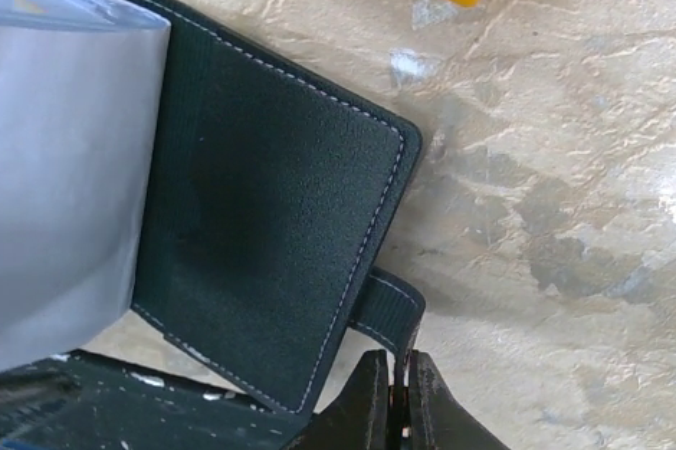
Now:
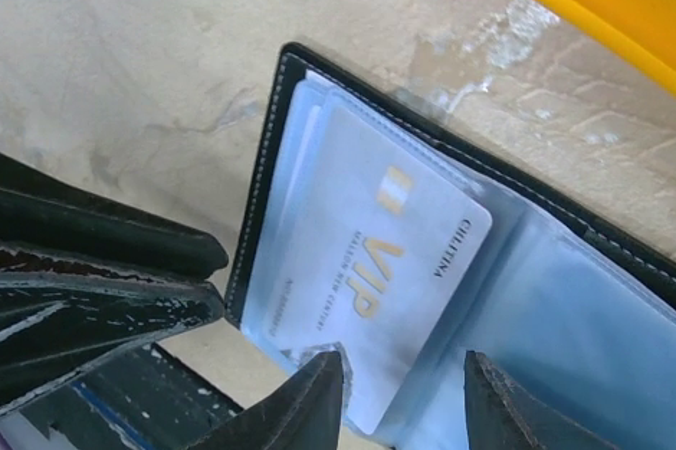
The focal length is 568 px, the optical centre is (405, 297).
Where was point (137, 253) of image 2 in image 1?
out of view
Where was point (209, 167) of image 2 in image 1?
out of view
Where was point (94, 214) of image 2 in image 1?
moved
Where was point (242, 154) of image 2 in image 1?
out of view
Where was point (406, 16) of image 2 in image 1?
out of view
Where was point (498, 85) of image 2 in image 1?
out of view
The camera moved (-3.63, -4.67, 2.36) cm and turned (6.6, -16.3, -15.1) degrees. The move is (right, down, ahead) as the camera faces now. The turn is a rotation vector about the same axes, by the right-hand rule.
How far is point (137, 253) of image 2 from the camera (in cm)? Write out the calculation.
Match in image 1: out of view, so can't triangulate
Depth by eye ~ 15.1 cm
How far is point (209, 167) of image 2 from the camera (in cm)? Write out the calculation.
Match in image 1: out of view, so can't triangulate
Depth by eye ~ 20.1 cm
